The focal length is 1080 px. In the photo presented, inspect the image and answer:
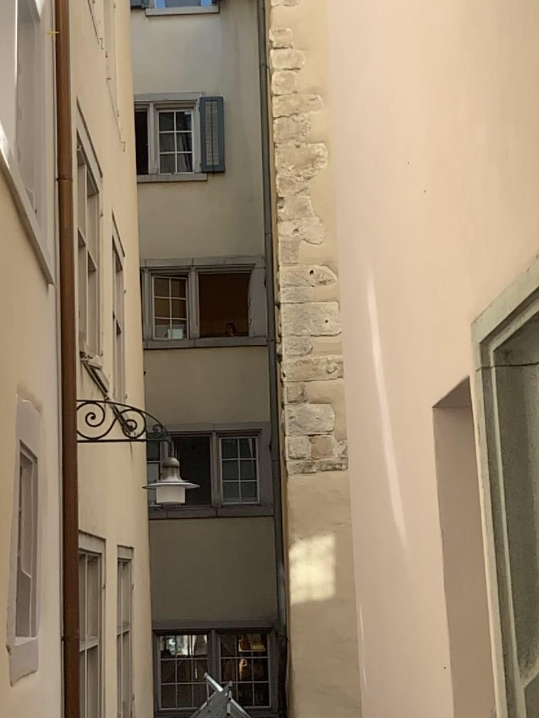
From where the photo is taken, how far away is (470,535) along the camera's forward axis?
3635mm

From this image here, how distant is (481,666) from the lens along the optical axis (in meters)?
3.52

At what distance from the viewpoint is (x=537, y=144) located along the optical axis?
258cm

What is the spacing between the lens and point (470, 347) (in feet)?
10.9

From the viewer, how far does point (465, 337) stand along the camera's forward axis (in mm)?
3404

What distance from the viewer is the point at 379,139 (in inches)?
194

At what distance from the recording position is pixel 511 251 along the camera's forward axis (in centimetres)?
280
